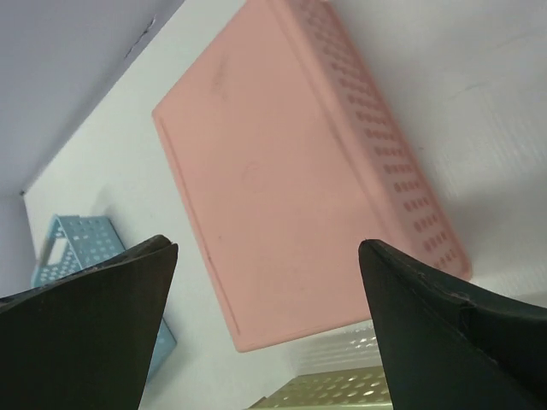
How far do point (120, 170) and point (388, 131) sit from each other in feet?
1.48

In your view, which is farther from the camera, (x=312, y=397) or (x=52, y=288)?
(x=312, y=397)

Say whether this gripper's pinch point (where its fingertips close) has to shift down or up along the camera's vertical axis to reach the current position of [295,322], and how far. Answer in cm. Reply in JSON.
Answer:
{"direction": "down", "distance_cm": 7.7}

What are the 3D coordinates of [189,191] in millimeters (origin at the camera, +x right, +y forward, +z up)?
(-81, 333, 11)

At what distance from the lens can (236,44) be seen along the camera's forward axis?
0.29 meters

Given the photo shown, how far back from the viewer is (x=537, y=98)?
23.6 cm

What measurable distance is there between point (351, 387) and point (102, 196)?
51.7 cm

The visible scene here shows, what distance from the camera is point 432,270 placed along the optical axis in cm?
10.2

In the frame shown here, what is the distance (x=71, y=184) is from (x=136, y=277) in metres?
0.68

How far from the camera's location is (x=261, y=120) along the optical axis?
0.902ft

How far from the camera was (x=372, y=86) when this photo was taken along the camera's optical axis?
29.9 cm

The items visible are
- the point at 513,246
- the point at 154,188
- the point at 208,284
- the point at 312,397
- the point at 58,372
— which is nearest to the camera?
the point at 58,372

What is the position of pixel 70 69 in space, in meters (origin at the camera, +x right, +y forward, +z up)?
(-0.321, 0.530, 0.212)

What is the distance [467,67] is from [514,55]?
3.0cm

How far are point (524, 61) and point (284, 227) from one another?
212 mm

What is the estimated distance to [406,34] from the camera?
287 millimetres

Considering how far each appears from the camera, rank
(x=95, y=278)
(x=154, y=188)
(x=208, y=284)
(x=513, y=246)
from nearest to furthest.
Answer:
(x=95, y=278)
(x=513, y=246)
(x=208, y=284)
(x=154, y=188)

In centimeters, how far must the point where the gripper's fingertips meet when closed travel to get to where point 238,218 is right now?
14.9

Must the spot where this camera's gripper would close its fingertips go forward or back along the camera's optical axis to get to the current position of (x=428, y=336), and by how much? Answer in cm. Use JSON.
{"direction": "back", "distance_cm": 6.1}

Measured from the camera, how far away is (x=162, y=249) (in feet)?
0.43

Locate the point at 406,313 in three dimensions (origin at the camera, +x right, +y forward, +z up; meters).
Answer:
(0.041, 0.101, -0.034)

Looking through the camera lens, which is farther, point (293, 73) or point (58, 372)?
point (293, 73)

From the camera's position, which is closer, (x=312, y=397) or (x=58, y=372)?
(x=58, y=372)

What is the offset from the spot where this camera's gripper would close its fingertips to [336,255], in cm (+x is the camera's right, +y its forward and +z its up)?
(4.9, 9.2, -2.0)

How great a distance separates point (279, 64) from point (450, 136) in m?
0.15

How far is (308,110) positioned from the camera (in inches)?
9.80

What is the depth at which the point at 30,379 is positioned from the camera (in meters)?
0.06
